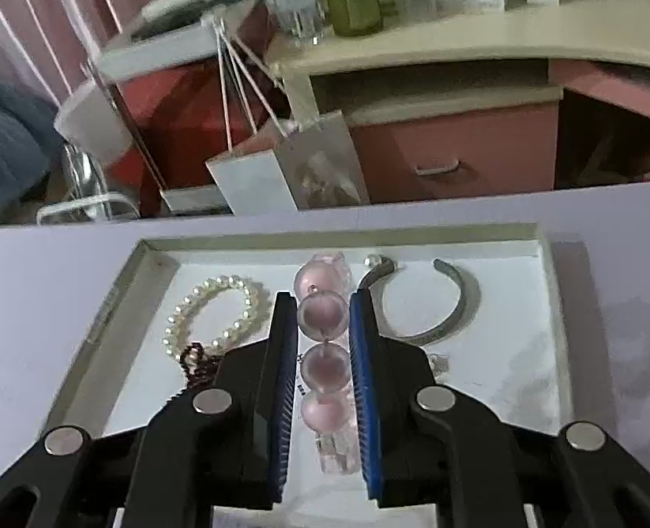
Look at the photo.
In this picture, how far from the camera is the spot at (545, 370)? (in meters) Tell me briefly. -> 0.246 m or so.
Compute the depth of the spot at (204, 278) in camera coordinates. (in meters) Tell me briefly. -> Estimated at 0.357 m.
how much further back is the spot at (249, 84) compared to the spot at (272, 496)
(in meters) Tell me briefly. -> I'd say 0.545 m.
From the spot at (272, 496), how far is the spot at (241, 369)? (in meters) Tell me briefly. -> The distance is about 0.031 m.
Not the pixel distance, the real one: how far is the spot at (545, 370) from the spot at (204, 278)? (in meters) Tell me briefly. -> Roughly 0.242 m in a straight line.
